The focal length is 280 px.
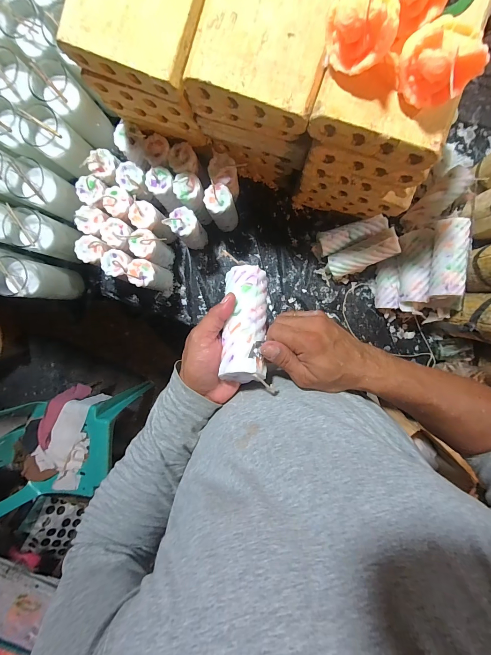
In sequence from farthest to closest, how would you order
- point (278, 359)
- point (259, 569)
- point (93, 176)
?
point (93, 176), point (278, 359), point (259, 569)

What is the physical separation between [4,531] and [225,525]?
1.52 m

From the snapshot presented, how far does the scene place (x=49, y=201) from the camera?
527 millimetres

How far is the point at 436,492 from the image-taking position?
21.1cm

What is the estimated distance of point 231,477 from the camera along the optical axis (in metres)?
0.26

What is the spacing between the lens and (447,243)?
0.49 m

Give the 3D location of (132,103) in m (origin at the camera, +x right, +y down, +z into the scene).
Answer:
(-0.179, -0.354, 0.439)

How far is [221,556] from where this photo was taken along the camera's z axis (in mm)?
187

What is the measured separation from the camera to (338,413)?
11.35 inches

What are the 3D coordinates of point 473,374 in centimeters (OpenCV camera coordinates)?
(45.8, 9.4, 55.7)

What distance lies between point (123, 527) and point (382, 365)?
346mm

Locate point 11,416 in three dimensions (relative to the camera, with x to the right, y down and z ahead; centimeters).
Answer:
(-120.4, 45.9, 142.7)

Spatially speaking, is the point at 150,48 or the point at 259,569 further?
the point at 150,48

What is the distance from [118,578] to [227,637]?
0.17 metres

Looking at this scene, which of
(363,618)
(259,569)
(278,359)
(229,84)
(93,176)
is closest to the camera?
(363,618)

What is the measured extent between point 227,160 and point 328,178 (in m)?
0.19

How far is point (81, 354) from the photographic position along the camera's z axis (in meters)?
1.35

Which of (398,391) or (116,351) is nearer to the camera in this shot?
(398,391)

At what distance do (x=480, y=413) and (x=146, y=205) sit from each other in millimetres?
596

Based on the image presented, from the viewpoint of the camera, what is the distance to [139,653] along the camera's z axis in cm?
16.0

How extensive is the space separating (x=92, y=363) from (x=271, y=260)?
46.52 inches

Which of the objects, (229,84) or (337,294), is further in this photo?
(337,294)

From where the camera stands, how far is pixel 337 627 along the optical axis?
14.9 centimetres
